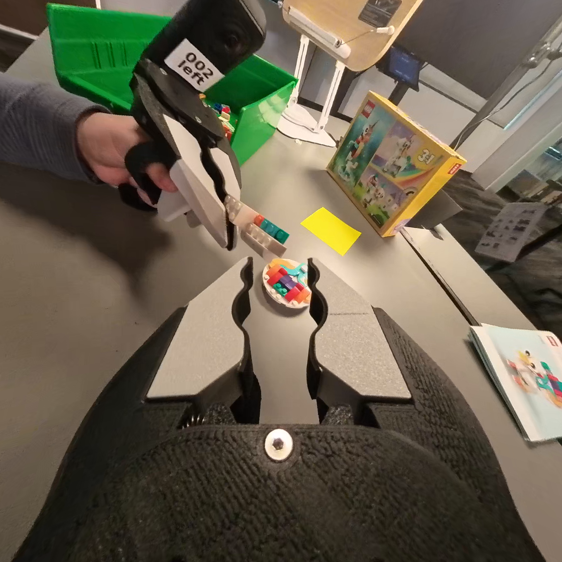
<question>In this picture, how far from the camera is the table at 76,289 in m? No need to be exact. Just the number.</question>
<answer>0.18</answer>
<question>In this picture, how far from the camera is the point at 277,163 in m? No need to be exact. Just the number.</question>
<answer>0.43</answer>
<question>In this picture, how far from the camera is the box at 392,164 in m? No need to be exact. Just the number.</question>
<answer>0.37</answer>
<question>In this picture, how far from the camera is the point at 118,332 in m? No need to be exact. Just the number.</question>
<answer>0.18</answer>
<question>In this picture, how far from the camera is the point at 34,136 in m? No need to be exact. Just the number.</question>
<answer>0.20</answer>
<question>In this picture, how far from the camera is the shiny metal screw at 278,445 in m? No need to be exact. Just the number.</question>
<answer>0.05</answer>
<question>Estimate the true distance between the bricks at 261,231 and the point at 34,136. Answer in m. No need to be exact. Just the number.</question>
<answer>0.22</answer>
